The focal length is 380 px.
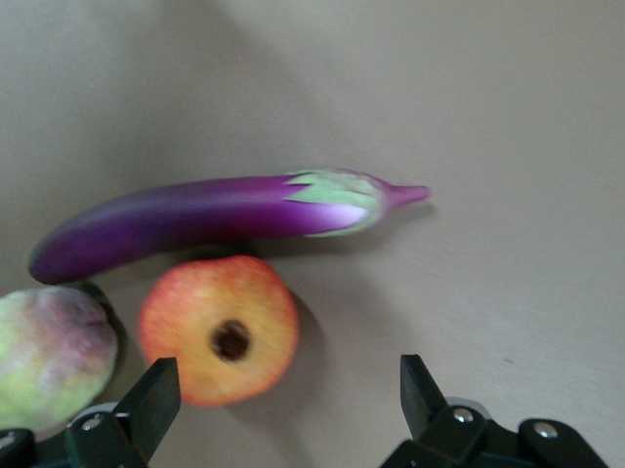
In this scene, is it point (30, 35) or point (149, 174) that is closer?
point (149, 174)

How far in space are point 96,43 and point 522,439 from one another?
0.36 metres

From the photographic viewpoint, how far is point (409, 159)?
0.23m

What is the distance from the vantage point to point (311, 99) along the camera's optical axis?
25.1 cm

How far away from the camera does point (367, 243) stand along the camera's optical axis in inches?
8.92

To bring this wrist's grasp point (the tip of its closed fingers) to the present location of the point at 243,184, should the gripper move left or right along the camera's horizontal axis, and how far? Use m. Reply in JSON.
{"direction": "left", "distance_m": 0.030}

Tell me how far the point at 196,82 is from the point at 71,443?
23.9 cm

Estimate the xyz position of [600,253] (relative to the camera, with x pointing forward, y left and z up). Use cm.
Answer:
(20.1, -15.3, -0.9)

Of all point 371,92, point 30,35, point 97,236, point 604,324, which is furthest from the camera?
point 30,35

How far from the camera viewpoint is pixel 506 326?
203mm

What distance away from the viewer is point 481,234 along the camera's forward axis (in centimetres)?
21.4

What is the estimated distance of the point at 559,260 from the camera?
20.4cm

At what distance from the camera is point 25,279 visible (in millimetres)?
269

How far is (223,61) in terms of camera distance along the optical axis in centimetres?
27.0

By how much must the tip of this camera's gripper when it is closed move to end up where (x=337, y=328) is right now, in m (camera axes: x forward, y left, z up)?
(0.057, -0.024, 0.006)

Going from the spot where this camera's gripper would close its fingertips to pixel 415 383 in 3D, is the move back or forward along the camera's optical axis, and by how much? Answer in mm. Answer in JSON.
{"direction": "back", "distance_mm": 34}

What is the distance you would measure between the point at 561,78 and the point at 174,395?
264 millimetres

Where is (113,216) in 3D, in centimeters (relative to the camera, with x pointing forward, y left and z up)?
(22.0, 11.8, 1.1)

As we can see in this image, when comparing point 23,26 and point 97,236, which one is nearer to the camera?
point 97,236

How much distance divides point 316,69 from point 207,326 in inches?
7.14

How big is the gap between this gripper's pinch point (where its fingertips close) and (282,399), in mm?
67

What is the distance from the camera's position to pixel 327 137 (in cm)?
24.4

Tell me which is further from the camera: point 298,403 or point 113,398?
point 113,398

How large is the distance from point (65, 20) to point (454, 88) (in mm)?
312

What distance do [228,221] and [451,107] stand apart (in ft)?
0.50

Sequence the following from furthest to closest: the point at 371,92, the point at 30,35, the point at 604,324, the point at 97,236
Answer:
the point at 30,35, the point at 371,92, the point at 97,236, the point at 604,324

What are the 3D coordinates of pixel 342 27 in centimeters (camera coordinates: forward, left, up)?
(25.6, -1.9, 14.2)
